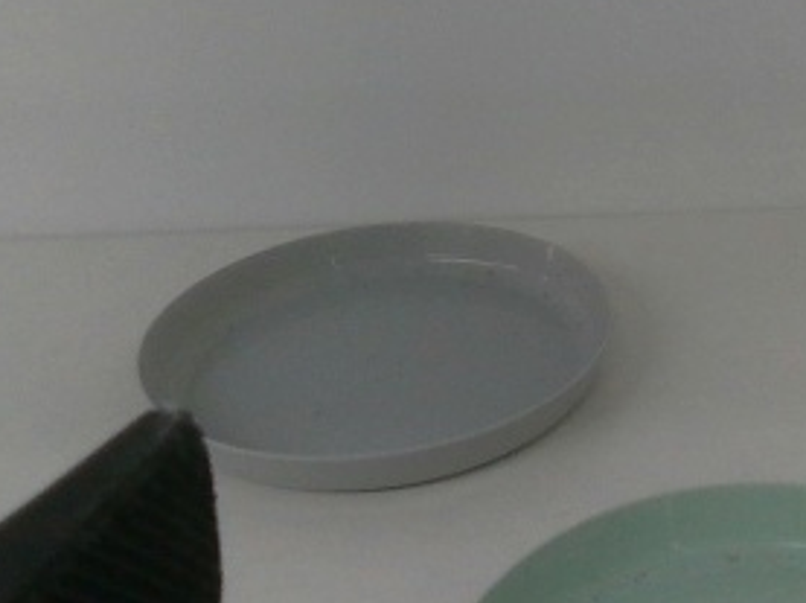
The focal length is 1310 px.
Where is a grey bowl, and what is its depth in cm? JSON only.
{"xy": [376, 351], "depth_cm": 54.2}
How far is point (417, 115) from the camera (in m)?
0.639
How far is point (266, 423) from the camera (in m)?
0.496
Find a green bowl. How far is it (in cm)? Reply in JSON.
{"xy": [746, 584], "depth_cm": 39.5}
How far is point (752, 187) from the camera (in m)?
0.652
